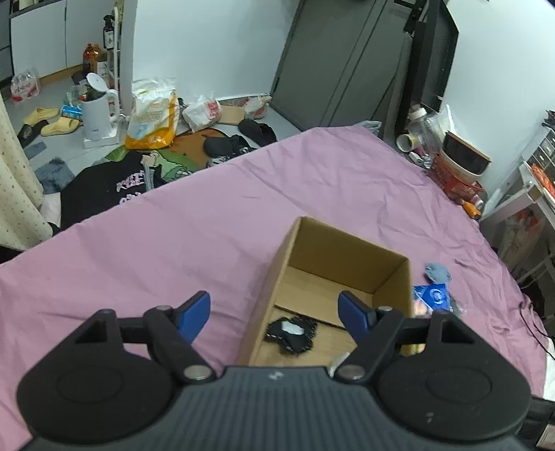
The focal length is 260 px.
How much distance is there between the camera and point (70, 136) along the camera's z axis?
0.987 metres

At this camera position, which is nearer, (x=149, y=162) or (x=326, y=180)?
(x=326, y=180)

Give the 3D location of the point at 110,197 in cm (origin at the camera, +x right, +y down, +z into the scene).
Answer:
(-56.1, -9.6, 75.6)

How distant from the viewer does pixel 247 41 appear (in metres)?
1.175

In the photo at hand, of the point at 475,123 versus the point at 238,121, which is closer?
the point at 475,123

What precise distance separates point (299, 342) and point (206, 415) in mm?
251

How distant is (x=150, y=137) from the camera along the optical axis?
1037mm

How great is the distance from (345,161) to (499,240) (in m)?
0.837

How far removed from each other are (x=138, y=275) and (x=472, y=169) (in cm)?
80.4

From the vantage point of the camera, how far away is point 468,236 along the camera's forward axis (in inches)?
21.36

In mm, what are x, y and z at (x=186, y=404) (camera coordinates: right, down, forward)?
(-20, 39, 46)

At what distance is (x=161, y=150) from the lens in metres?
1.089

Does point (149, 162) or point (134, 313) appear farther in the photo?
point (149, 162)

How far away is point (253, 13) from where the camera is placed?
1.040 metres

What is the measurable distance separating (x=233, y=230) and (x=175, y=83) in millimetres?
978

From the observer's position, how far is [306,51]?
1.287m

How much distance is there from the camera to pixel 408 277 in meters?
0.288
